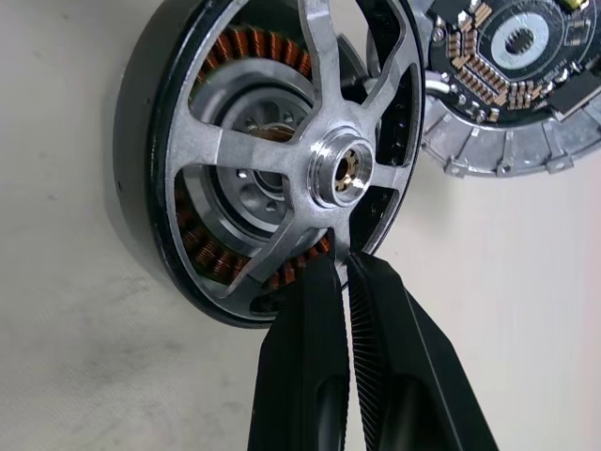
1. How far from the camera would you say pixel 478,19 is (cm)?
11.7 cm
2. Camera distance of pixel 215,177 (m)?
0.102 m
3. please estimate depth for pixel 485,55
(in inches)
4.8 in
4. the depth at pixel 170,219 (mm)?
76 mm
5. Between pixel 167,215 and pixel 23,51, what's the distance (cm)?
6.0 cm
